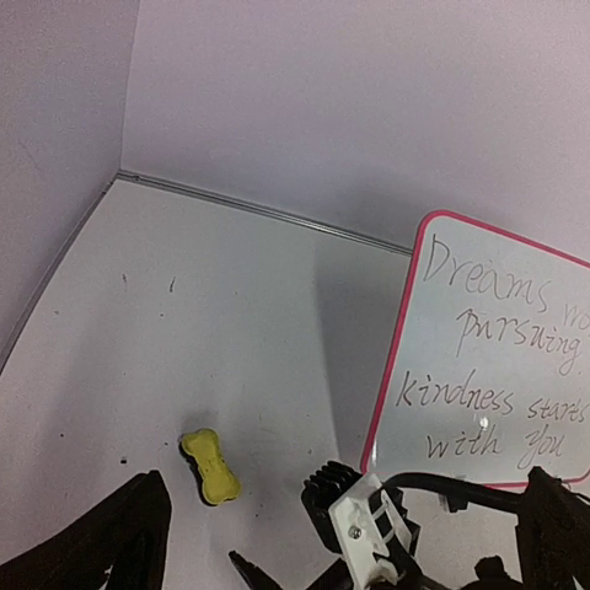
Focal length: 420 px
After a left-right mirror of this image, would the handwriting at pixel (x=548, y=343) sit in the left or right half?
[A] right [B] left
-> B
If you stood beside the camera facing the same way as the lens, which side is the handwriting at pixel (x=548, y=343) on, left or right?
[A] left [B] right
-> B
